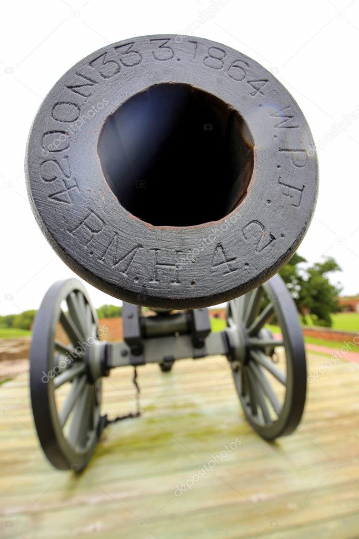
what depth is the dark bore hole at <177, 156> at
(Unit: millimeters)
~314 mm
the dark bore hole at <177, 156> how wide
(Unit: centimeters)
~10.5 cm
